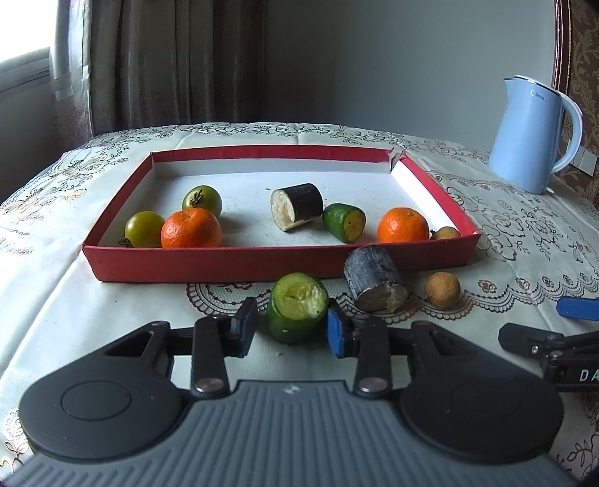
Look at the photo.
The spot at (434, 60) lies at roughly 31.8 inches from the camera.
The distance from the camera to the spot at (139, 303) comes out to 6.4 inches.
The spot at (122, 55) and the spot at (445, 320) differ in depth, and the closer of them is the spot at (445, 320).
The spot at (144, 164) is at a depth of 10.7 inches.
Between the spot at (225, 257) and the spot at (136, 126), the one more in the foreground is the spot at (225, 257).
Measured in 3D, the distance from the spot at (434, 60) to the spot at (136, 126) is 41.5 inches.
